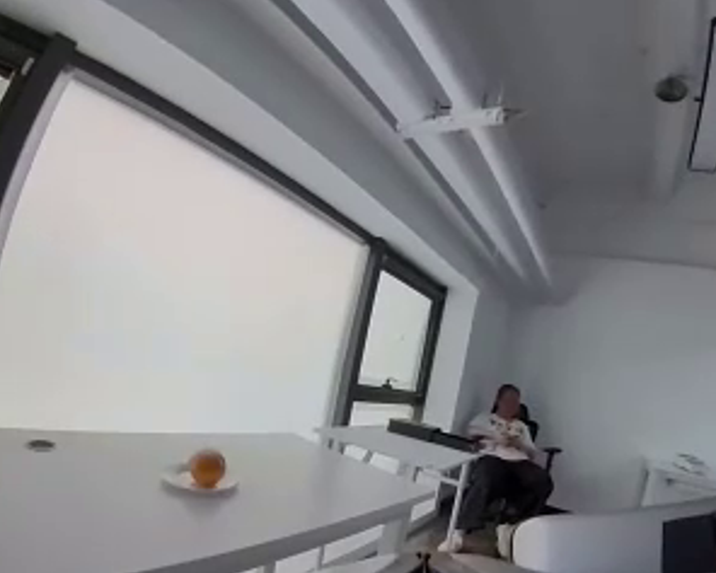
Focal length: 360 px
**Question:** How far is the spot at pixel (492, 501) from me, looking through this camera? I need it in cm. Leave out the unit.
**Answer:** 199.4

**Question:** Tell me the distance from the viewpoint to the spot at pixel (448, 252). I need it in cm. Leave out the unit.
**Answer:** 219.9

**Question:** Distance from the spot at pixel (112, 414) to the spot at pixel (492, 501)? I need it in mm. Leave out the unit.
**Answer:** 2175

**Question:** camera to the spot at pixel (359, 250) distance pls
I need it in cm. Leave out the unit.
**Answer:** 210.6

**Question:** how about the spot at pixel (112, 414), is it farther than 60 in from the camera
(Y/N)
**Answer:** N

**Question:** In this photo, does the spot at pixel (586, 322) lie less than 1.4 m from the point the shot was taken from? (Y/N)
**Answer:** N

